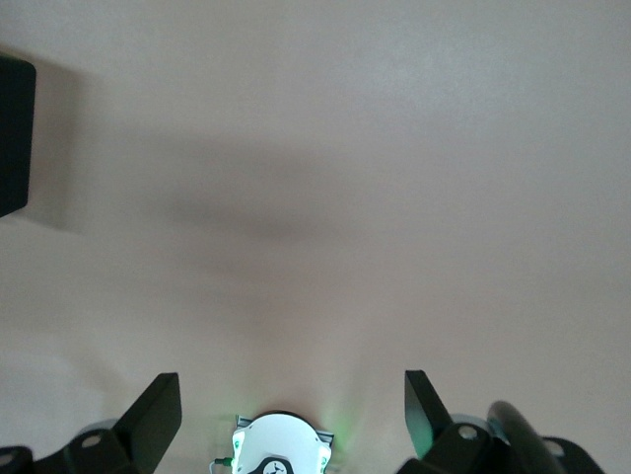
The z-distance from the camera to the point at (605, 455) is 68.0 cm.
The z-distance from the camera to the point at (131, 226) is 61.1 cm.
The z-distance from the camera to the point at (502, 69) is 49.5 cm.
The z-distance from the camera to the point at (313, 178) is 56.2 cm.
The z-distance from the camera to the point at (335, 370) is 66.9 cm.
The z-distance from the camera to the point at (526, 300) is 59.6 cm.
